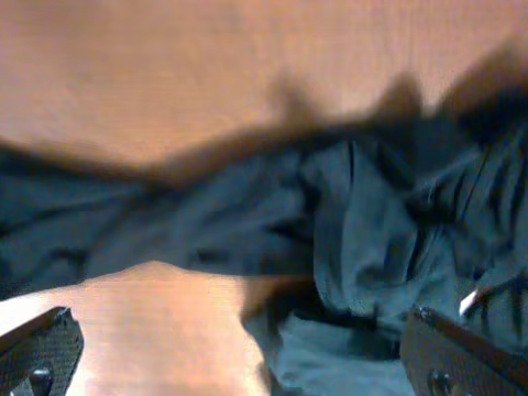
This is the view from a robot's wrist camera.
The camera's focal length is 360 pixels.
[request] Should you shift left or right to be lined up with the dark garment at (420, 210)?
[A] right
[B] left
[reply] A
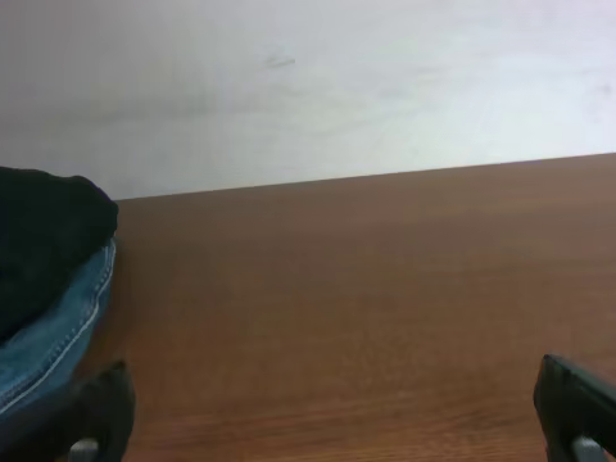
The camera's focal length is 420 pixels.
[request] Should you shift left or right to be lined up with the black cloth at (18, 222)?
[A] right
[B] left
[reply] B
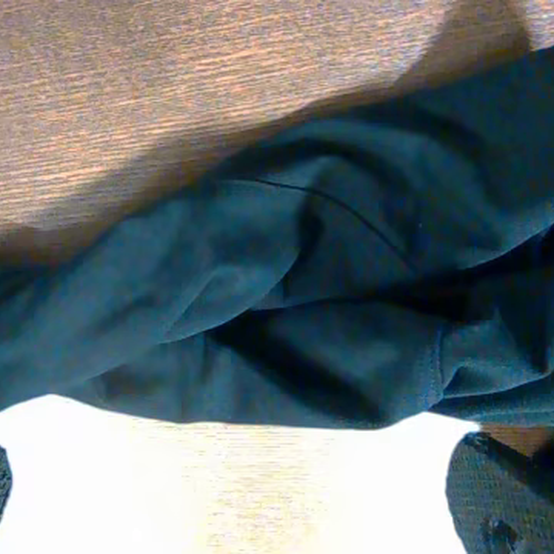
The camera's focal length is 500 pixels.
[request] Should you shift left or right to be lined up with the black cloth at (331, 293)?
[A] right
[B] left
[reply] A
